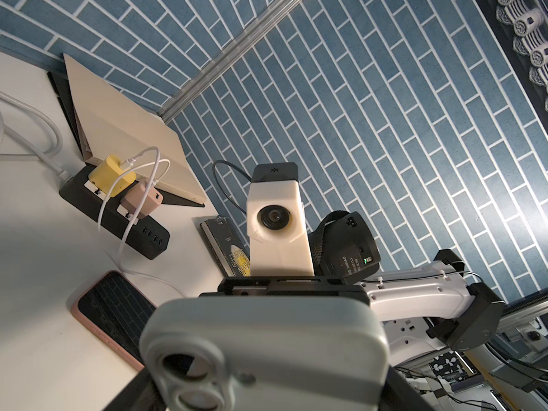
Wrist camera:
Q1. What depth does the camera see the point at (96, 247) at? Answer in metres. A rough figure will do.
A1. I'd say 0.32 metres.

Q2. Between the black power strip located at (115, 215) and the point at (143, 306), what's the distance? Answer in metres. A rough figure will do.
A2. I get 0.13 metres.

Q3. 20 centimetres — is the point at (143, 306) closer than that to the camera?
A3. No

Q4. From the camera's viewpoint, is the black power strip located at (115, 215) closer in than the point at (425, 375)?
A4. Yes

